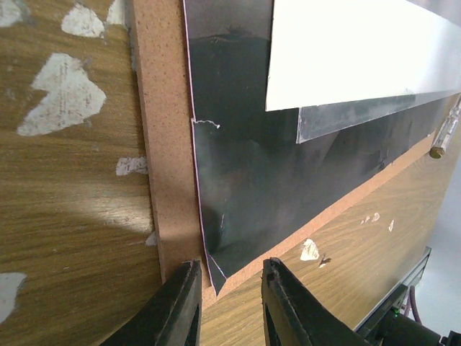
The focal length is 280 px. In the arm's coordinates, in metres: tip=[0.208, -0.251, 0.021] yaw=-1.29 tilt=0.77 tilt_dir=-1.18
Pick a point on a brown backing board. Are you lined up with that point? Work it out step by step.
Brown backing board: pixel (169, 180)
Spot straight below the gripper: (209, 262)
Offset right in the picture ≈ -0.014 m
Offset up in the picture ≈ 0.036 m
Picture right, in the arm's axes = (cos(yaw), sin(yaw)) = (cos(-1.29), sin(-1.29)) = (0.277, -0.961)
Picture up, in the arm's axes = (-sin(yaw), cos(yaw)) = (0.961, 0.277)
Move = offset right × picture right + offset up × picture up = -0.014 × (0.277, -0.961) + 0.036 × (0.961, 0.277) = (0.031, 0.023) m
New position = tip + move = (0.208, -0.251) + (0.031, 0.023) = (0.239, -0.228) m
Distance to move = √(0.031² + 0.023²) = 0.039 m
Lined up (within 0.02 m)? 0.039 ≥ 0.02, so no
